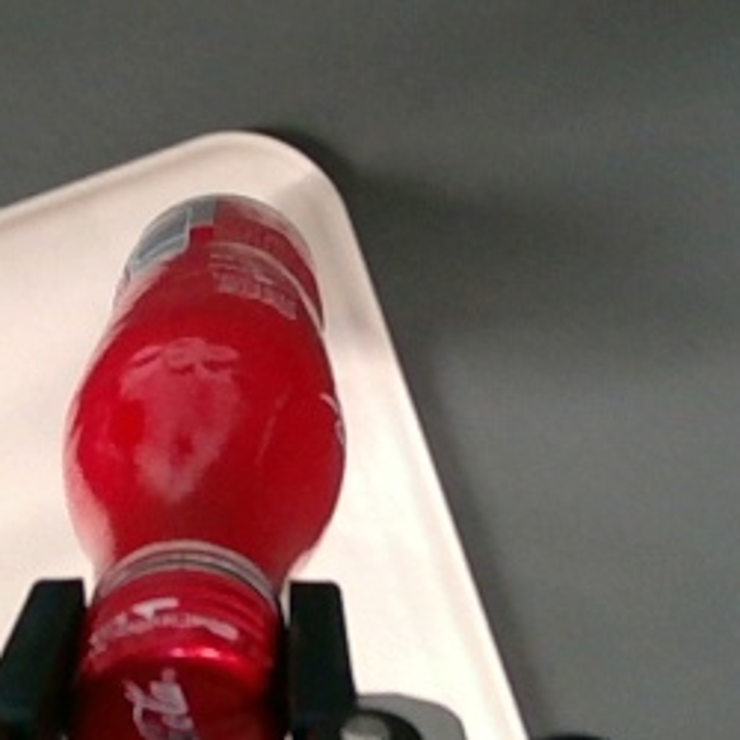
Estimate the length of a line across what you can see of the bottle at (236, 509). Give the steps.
True size ≈ 4.4 cm
Edges: (69, 509), (333, 509)
Apparent size = 333 − 69 = 264 px
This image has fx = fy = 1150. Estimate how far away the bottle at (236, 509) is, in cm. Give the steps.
Depth = focal length × true size ÷ apparent size = 1150 × 4.4 ÷ 264 = 19.2 cm
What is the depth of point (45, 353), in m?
0.368
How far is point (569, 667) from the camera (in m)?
0.351
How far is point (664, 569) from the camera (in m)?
0.341
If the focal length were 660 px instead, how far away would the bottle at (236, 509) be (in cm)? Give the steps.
Depth = focal length × true size ÷ apparent size = 660 × 4.4 ÷ 264 = 11.0 cm
